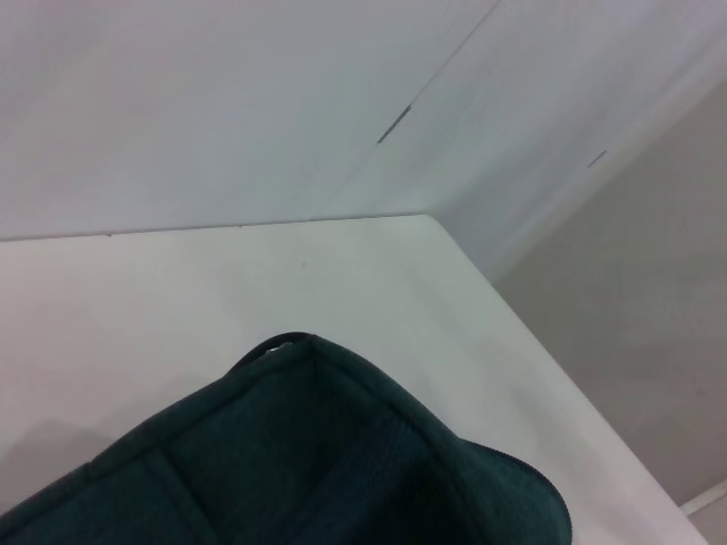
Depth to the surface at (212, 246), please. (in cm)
53.6
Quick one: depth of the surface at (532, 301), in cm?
156.2
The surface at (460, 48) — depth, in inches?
21.6
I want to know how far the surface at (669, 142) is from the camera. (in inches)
54.2
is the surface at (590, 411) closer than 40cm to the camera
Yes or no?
No
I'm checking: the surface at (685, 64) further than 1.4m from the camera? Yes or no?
No
